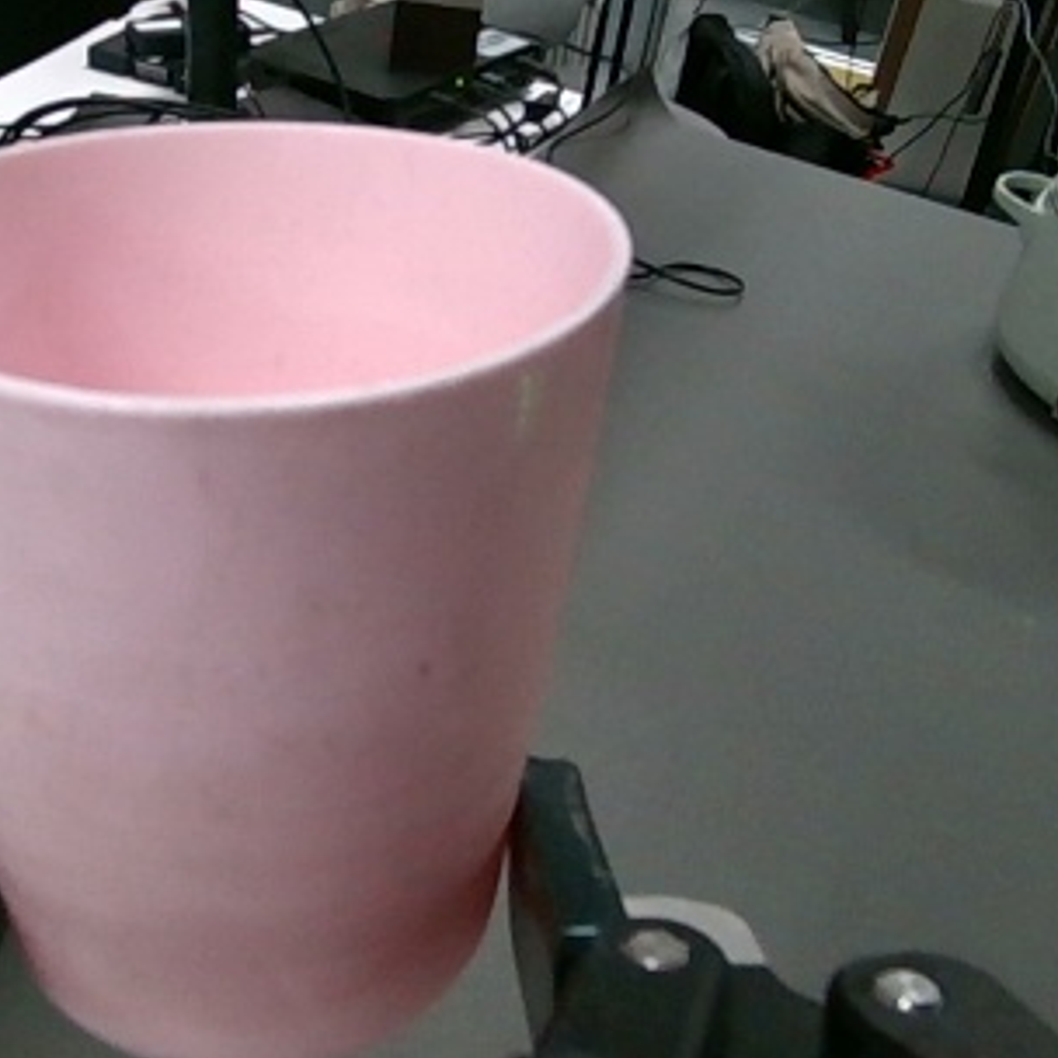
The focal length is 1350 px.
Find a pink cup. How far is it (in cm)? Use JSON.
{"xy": [266, 805], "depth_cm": 10.8}
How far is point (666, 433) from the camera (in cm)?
87.9
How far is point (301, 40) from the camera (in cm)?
127.8
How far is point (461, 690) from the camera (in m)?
0.109
